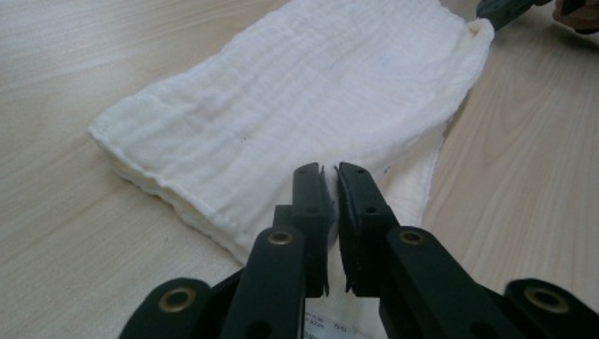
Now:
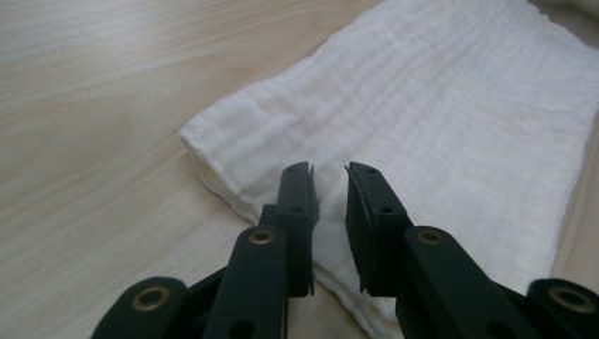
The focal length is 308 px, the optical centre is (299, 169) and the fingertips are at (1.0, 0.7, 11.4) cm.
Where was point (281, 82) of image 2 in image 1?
[181, 78]
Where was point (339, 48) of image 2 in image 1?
[237, 45]
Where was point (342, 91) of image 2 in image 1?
[240, 81]
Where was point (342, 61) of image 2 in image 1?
[239, 56]
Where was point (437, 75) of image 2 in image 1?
[334, 63]
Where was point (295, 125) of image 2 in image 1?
[195, 111]
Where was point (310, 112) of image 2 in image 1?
[208, 100]
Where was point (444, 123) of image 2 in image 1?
[338, 104]
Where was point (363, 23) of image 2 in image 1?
[264, 23]
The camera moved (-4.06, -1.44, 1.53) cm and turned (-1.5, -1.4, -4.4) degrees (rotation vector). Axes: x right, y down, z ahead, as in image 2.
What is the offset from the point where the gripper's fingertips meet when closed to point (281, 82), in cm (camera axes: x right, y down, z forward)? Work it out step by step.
Match in image 1: (181, 78)
Lens distortion: small
Without the rotation = (181, 78) rotated by (1.5, 1.4, 4.4) degrees = (196, 61)
Parallax in x = 196 - 281 = -85 px
Pixels from centre = 196 - 299 = -103 px
Depth = (focal length · move right - pixels from centre · move ahead) / parallax = (308 · (-4.06) - (-103) · 1.53) / (-85) = (-1250.48 - (-157.59)) / (-85) = -1092.89 / (-85) = 12.9 cm
Right of the camera = (x - centre x) · depth / focal length = (281 - 299) · 12.9 / 308 = -0.8 cm
Down from the camera = (y - centre y) · depth / focal length = (82 - 169) · 12.9 / 308 = -3.6 cm
Offset = (right, down, depth) - fingertips = (-0.8, -3.6, 12.9) - (1.0, 0.7, 11.4) = (-1.8, -4.3, 1.5) cm
If I closed now, would that point be between the fingertips? no
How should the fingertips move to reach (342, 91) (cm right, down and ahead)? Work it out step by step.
Match in image 1: (240, 81)
Lens distortion: small
Without the rotation = (240, 81) rotated by (1.5, 1.4, 4.4) degrees = (255, 69)
Parallax in x = 255 - 342 = -87 px
Pixels from centre = 255 - 299 = -44 px
Depth = (focal length · move right - pixels from centre · move ahead) / parallax = (308 · (-4.06) - (-44) · 1.53) / (-87) = (-1250.48 - (-67.32)) / (-87) = -1183.16 / (-87) = 13.6 cm
Right of the camera = (x - centre x) · depth / focal length = (342 - 299) · 13.6 / 308 = 1.9 cm
Down from the camera = (y - centre y) · depth / focal length = (91 - 169) · 13.6 / 308 = -3.4 cm
Offset = (right, down, depth) - fingertips = (1.9, -3.4, 13.6) - (1.0, 0.7, 11.4) = (0.9, -4.1, 2.2) cm
If I closed now, would that point be between the fingertips? no
